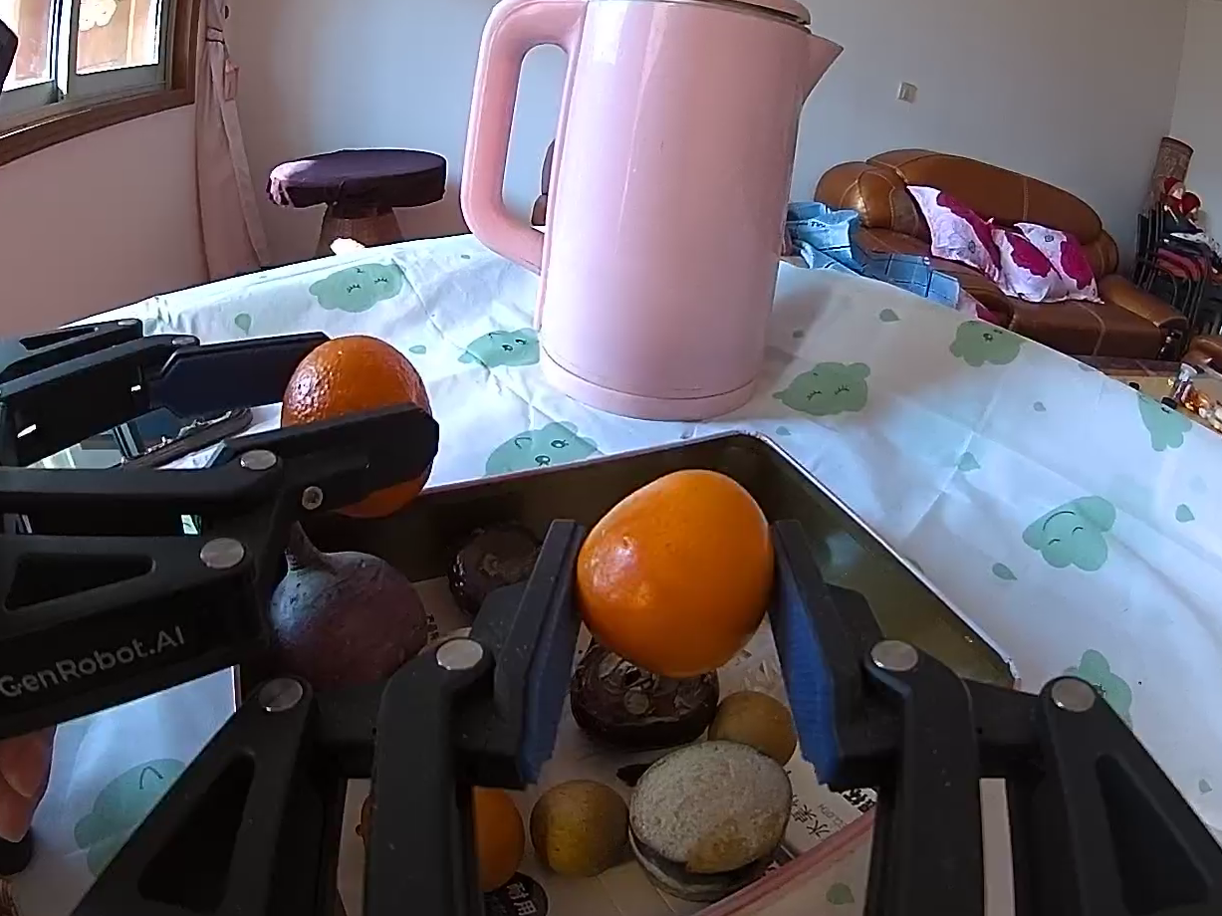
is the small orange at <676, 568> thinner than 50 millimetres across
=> yes
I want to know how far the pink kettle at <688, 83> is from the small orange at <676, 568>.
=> about 236 millimetres
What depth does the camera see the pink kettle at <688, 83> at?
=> about 261 millimetres
